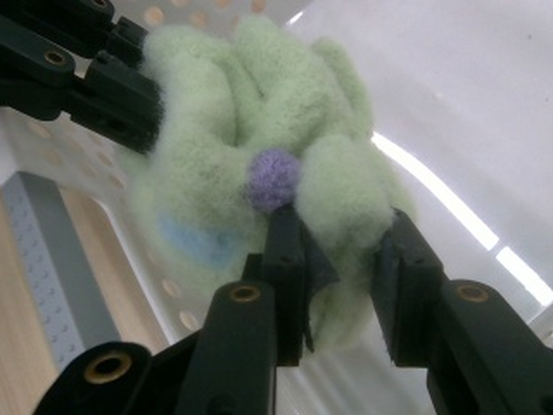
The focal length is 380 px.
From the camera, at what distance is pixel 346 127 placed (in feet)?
0.300

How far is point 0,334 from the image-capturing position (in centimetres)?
22.3

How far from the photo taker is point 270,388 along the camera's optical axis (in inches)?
1.93

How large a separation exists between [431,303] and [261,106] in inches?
2.36

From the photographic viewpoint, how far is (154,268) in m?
0.198

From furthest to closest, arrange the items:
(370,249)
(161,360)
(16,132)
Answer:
(16,132) > (370,249) > (161,360)

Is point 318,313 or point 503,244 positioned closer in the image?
point 318,313

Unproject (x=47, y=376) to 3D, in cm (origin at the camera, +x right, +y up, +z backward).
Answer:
(-11.9, -8.8, -20.3)

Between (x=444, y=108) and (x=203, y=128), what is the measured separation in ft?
0.414

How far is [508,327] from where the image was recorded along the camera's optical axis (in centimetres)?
5.8

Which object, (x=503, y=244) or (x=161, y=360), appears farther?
(x=503, y=244)

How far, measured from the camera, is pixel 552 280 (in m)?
0.133

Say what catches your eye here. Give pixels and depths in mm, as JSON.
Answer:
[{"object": "plush toy", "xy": [280, 130], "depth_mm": 87}, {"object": "small purple pom-pom", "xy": [272, 180], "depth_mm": 86}]

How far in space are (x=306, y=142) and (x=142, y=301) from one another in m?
0.145

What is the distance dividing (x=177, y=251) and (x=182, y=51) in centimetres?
5.1

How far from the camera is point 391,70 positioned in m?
0.183

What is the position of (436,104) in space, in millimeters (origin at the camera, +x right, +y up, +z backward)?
(74, 48, -169)

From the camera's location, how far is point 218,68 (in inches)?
3.67
